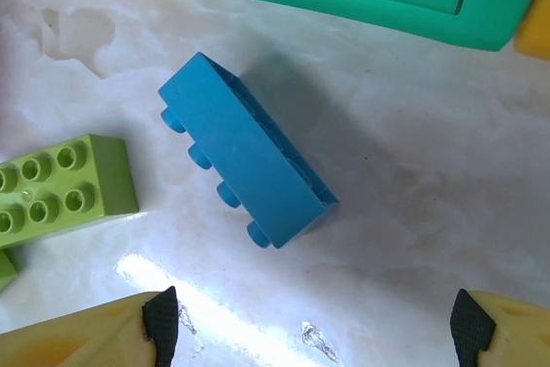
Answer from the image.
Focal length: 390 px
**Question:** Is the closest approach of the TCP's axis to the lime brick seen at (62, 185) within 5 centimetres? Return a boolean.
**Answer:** false

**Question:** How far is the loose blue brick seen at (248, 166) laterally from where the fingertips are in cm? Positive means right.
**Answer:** -1.9

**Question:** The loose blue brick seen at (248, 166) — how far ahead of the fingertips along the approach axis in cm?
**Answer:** 3.4

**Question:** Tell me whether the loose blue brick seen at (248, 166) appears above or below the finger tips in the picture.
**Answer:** above

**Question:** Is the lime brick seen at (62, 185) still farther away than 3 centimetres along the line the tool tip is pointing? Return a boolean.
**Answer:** true

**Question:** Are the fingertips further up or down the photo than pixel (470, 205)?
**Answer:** down

